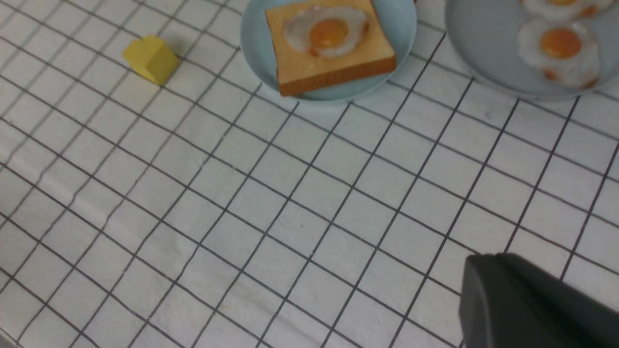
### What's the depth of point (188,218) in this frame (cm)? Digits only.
43.1

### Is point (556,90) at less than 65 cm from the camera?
yep

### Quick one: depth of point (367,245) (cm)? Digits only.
40.1

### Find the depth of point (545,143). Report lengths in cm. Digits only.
41.7

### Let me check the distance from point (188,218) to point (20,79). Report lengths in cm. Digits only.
29.1

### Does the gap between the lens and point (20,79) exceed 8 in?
yep

